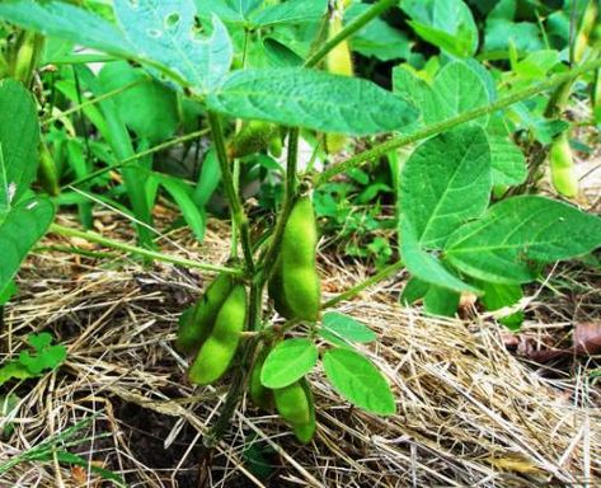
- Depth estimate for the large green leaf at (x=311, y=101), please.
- 49.7 cm
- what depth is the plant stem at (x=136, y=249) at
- 60.8 cm
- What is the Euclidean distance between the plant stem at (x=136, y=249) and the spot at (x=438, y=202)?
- 14.1 cm
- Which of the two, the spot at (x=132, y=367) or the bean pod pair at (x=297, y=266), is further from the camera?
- the spot at (x=132, y=367)
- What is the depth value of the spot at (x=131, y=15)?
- 53.3 cm
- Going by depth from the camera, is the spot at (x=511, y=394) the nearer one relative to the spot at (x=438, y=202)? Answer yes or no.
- no
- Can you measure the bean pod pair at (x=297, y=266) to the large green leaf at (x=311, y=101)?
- 11.0 cm
